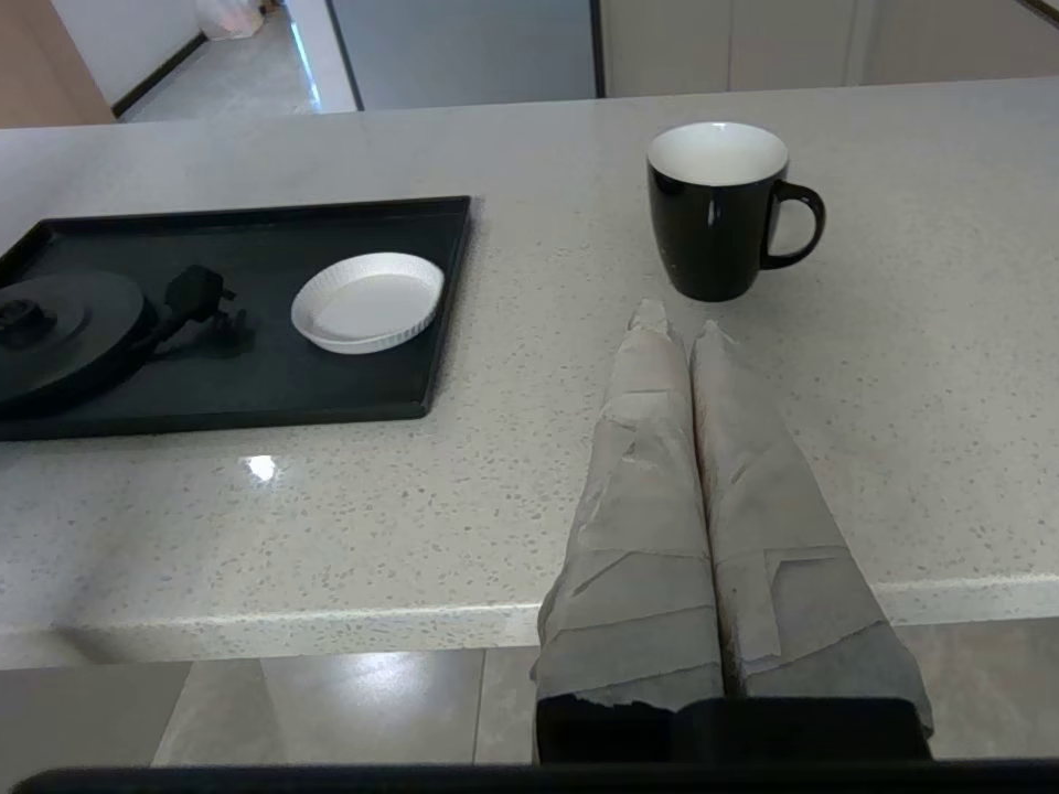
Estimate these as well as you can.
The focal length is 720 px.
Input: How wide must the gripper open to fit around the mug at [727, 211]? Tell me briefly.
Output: Around 91 millimeters, I'd say.
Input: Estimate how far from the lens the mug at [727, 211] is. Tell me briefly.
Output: About 426 millimeters from the camera.
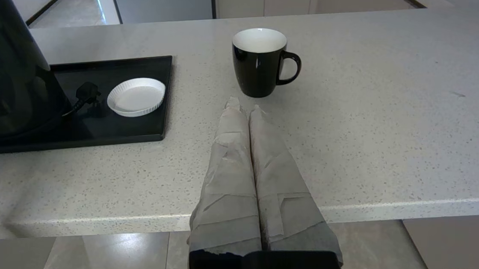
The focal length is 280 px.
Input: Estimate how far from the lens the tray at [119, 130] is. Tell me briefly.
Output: About 434 millimeters from the camera.
